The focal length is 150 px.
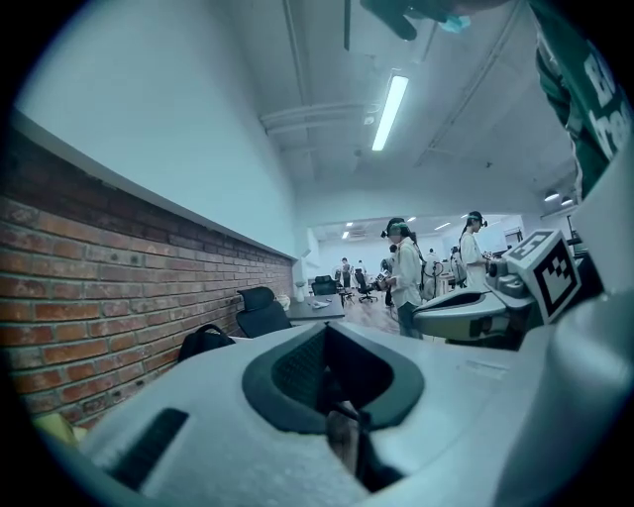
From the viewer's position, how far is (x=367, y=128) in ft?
5.907

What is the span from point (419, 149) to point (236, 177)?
3331 mm

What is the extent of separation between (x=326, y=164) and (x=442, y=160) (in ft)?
9.741

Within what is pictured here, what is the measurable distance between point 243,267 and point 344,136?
7.551 ft

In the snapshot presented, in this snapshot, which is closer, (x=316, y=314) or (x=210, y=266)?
(x=210, y=266)

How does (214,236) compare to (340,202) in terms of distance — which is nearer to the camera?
(214,236)

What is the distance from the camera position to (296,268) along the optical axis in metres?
2.735

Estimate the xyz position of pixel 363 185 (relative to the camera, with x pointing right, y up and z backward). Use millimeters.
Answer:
(923, 1359, -2949)

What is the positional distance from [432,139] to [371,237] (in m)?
3.040

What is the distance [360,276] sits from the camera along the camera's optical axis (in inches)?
174.18

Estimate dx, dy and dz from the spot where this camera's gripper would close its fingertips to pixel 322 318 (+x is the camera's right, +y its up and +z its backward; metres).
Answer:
(0.019, -0.526, -1.087)

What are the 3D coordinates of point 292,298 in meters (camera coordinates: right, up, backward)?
(-0.395, -0.726, -2.147)

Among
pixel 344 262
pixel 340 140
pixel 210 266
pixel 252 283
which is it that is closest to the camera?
pixel 210 266

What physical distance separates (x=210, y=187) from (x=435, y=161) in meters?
4.508

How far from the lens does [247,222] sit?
103.8 cm

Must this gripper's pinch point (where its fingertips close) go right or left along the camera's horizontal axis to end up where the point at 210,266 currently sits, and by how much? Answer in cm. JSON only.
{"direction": "left", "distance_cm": 66.4}

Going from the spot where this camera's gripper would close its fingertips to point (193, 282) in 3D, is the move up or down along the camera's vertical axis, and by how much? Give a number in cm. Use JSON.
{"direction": "down", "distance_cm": 11.9}

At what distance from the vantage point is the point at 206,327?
1.720 feet

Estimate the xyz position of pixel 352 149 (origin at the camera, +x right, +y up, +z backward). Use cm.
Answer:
(55.6, 171.4, -222.6)

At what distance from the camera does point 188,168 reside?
490 mm

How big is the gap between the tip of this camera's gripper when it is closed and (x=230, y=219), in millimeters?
940

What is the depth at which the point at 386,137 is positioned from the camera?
1.645 metres

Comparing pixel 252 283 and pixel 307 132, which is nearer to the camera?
pixel 252 283

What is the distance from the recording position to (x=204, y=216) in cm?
61.0

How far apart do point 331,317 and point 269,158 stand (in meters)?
1.843

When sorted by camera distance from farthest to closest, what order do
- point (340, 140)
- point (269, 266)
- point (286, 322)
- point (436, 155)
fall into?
point (436, 155) > point (340, 140) > point (269, 266) > point (286, 322)

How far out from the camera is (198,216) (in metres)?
0.589
